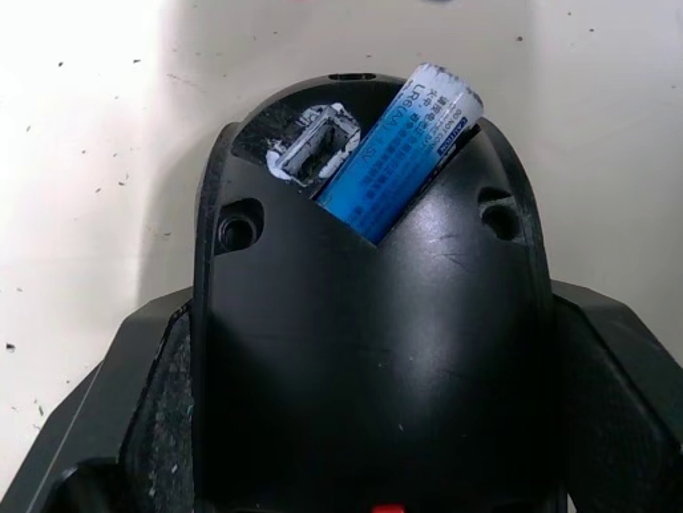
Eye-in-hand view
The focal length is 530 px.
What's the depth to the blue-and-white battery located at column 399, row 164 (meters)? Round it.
0.08 m
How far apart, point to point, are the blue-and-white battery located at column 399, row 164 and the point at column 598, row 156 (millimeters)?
55 mm
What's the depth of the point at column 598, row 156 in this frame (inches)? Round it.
5 in
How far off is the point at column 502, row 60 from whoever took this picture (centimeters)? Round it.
12 cm
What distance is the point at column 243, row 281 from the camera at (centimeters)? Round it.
8 cm
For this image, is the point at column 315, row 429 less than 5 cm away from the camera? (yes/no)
no
